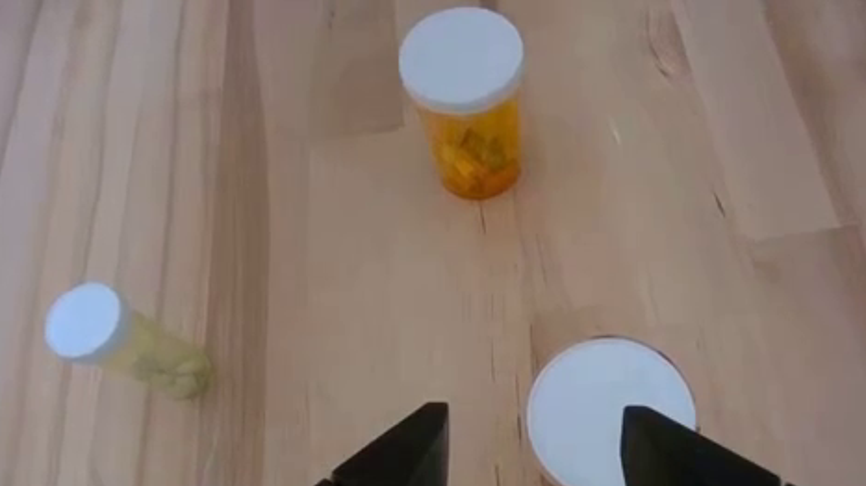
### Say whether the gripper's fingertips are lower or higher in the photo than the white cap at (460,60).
Lower.

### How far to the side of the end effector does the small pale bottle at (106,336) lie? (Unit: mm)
Left 134 mm.

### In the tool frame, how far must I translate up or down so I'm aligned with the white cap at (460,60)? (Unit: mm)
Up 74 mm.

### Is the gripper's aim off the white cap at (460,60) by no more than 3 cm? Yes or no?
No.

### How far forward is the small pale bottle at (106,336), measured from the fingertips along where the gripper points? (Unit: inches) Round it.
3 in.

